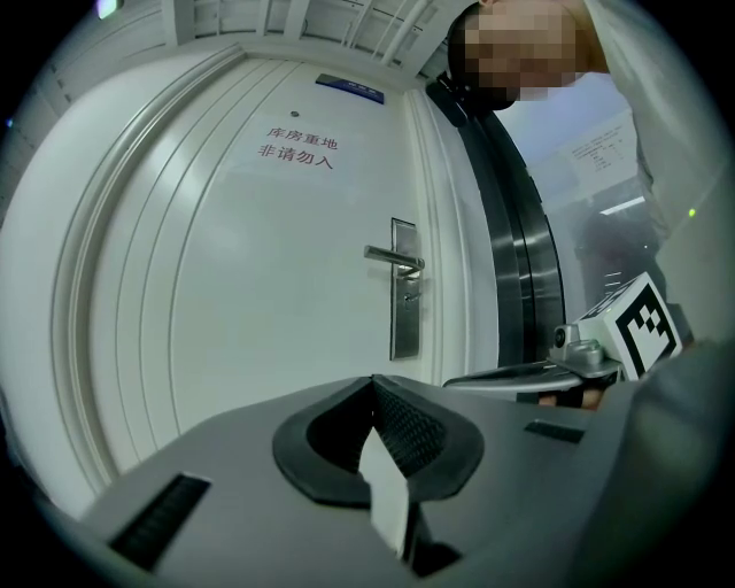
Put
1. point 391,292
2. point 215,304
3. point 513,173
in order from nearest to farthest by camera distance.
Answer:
1. point 215,304
2. point 391,292
3. point 513,173

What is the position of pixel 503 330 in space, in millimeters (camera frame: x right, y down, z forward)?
(431, 120, 472)

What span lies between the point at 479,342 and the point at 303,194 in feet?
1.887

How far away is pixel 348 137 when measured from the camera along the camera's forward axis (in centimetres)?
39.8

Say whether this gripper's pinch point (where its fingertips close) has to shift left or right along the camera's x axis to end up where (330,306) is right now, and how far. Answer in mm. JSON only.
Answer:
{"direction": "left", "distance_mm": 83}

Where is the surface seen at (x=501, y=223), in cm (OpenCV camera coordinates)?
(47.9, -25.4, 51.9)

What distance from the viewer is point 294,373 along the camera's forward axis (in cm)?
28.2

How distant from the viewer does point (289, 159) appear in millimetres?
327

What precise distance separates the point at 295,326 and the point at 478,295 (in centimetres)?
47.4

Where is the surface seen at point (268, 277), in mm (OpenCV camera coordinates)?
(-184, -29, 288)

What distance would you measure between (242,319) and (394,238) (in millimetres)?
356

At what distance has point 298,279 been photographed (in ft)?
1.011

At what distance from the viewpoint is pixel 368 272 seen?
1.192 ft

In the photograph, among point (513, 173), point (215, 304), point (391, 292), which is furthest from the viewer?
point (513, 173)

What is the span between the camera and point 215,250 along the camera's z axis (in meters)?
0.254

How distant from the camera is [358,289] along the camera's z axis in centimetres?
35.1

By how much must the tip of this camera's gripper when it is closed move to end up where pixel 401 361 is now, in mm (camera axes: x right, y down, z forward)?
(62, 96, 253)

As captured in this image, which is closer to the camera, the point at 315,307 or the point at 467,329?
the point at 315,307

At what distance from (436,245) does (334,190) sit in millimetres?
278

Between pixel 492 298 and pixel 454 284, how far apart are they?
20.3 centimetres

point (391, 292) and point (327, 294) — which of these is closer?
point (327, 294)

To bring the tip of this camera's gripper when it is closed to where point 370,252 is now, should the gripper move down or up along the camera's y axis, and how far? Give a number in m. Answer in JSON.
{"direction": "up", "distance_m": 0.125}

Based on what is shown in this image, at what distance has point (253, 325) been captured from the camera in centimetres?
26.8

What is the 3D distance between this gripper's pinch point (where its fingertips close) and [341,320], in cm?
22.7

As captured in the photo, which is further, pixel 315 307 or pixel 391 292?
pixel 391 292

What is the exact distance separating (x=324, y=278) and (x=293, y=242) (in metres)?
0.093

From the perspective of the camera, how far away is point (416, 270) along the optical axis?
1.270ft
